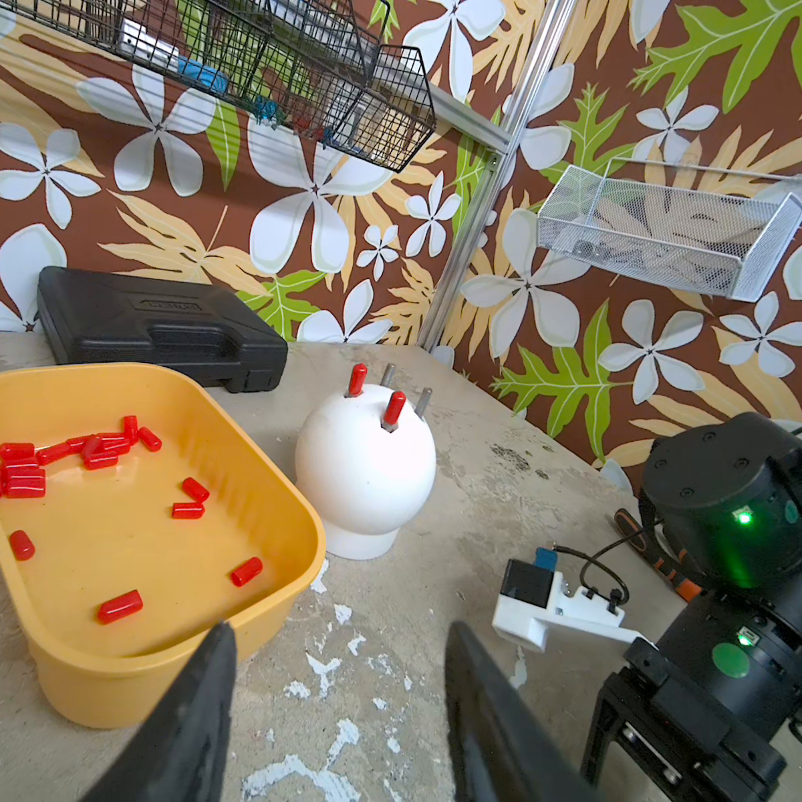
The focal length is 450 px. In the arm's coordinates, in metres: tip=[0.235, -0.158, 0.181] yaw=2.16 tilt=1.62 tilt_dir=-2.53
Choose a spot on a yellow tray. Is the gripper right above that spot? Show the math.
Yellow tray: at (110, 541)
Where the gripper would land: below the picture
Offset right in the picture ≈ -0.113 m
Offset up in the picture ≈ 0.173 m
Picture right, in the arm's axes = (cos(yaw), sin(yaw)) = (cos(2.16), sin(2.16)) = (-0.556, 0.831)
Picture up, in the arm's axes = (-sin(yaw), cos(yaw)) = (-0.831, -0.556)
Move = offset right · picture right + offset up · picture up = -0.113 · (-0.556, 0.831) + 0.173 · (-0.831, -0.556) = (-0.081, -0.190) m
Goal = tip + move = (0.235, -0.158) + (-0.081, -0.190) = (0.154, -0.348) m
Length of the move = √((-0.081)² + (-0.190)²) = 0.207 m
Lined up (within 0.02 m)? 0.207 ≥ 0.02, so no
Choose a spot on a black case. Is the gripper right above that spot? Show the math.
Black case: at (182, 327)
Where the gripper would land: below the picture
Offset right in the picture ≈ -0.153 m
Offset up in the picture ≈ 0.405 m
Picture right, in the arm's axes = (cos(yaw), sin(yaw)) = (cos(2.16), sin(2.16)) = (-0.556, 0.831)
Picture up, in the arm's axes = (-sin(yaw), cos(yaw)) = (-0.831, -0.556)
Move = offset right · picture right + offset up · picture up = -0.153 · (-0.556, 0.831) + 0.405 · (-0.831, -0.556) = (-0.251, -0.352) m
Goal = tip + move = (0.235, -0.158) + (-0.251, -0.352) = (-0.016, -0.510) m
Length of the move = √((-0.251)² + (-0.352)²) = 0.432 m
Lined up (within 0.02 m)? 0.432 ≥ 0.02, so no
